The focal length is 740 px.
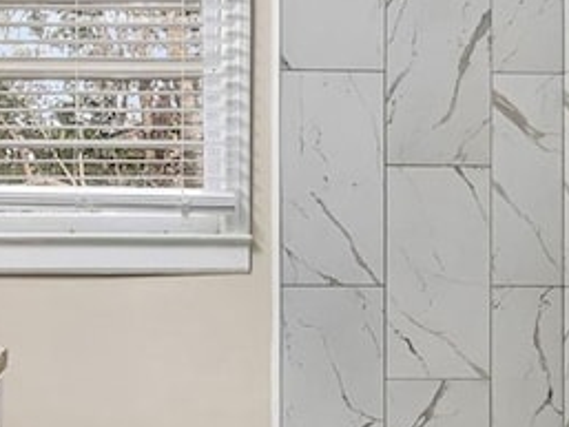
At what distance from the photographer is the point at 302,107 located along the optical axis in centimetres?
205

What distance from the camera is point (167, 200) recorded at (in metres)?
1.96

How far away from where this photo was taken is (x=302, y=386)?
2013mm

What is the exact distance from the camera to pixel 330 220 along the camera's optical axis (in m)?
2.05

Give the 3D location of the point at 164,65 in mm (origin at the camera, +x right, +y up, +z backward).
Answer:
(-323, 396, -1985)

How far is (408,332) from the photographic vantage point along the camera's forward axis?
2.09 m

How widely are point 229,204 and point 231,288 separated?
0.22 metres

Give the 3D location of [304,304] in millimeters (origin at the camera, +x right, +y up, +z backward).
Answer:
(44, -243, -2027)

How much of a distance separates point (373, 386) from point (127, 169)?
0.88 metres

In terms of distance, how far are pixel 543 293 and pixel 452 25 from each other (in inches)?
29.9

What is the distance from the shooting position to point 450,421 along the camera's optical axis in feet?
6.91

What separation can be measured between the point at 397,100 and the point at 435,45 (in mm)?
180

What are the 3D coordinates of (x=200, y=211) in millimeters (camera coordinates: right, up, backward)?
(-228, 6, -1981)

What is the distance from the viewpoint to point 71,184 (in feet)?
6.31

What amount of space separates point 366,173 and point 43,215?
871 millimetres

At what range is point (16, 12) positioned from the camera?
1.91 m

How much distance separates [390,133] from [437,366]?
2.08ft

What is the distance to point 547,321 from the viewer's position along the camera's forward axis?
7.17 ft
